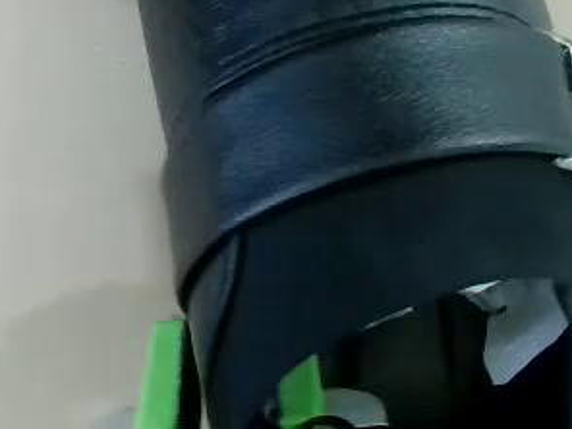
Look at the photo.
* **point [271, 329] z distance from camera (metres):** 0.097
* **range to point [221, 205] (metres):** 0.101
* **Euclidean distance point [402, 2] to point [230, 64] (metres):** 0.027
* **range to point [230, 64] (metres):** 0.104
* **camera depth of point [451, 37] (metres):** 0.097
* **point [346, 275] z-depth (metres):** 0.093
